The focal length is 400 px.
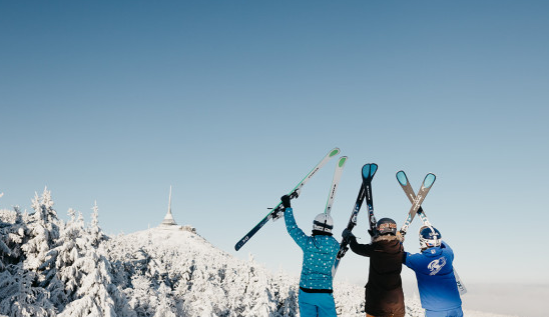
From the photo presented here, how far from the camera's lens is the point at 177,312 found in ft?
141

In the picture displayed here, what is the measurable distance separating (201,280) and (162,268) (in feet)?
31.4

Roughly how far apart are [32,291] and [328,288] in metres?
25.6

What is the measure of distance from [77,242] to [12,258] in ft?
18.0

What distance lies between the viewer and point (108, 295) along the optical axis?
2765 cm

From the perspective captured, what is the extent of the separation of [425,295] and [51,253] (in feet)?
90.7

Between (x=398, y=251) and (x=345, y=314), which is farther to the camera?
(x=345, y=314)

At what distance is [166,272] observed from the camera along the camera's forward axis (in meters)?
64.7

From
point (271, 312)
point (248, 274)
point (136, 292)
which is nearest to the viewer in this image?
point (136, 292)

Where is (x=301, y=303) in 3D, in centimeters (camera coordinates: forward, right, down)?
(732, 50, 262)

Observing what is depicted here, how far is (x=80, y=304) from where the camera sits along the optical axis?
2621cm

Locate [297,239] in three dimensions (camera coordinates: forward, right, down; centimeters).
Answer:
(766, 44, 153)

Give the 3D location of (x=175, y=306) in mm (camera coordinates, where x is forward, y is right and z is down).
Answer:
(43667, -10362, 15730)

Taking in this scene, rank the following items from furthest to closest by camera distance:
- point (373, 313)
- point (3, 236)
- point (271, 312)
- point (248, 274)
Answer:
point (248, 274) > point (271, 312) > point (3, 236) > point (373, 313)

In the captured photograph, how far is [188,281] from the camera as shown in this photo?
63.4 m

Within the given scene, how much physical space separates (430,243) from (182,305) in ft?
137

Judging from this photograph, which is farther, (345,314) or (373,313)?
(345,314)

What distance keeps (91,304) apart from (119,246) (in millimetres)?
39256

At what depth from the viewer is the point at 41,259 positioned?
27.9 metres

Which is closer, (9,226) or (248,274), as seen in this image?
(9,226)

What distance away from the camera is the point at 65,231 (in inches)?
1111

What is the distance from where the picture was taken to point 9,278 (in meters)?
26.1

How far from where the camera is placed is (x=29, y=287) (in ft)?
84.9
